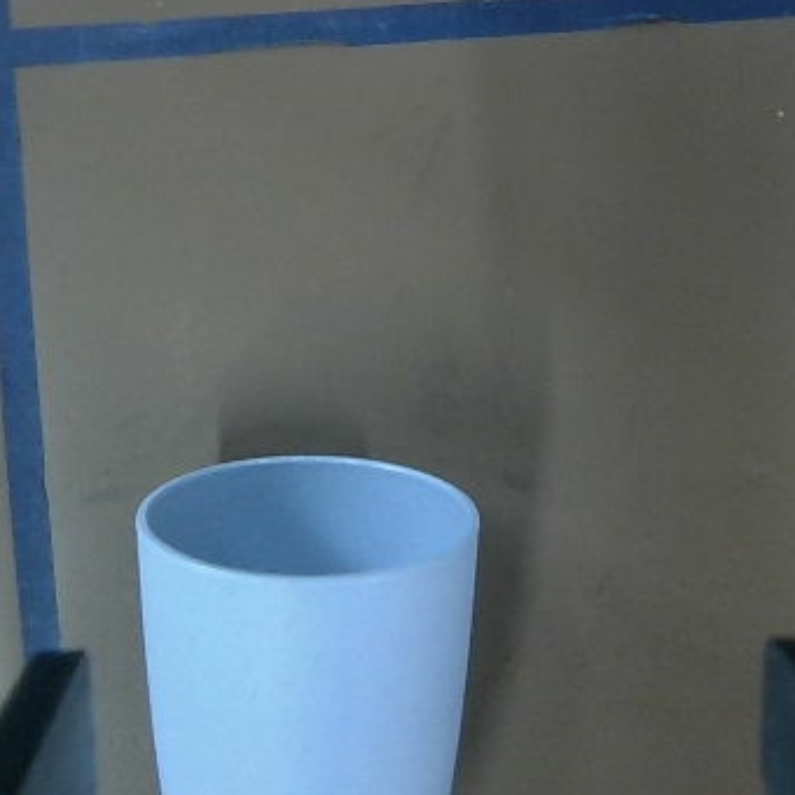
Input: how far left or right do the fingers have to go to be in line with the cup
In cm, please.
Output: Left: 2 centimeters.
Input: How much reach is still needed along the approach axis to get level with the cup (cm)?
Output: 6 centimeters.
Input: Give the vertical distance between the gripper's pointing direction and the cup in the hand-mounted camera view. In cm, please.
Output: Down: 4 centimeters.
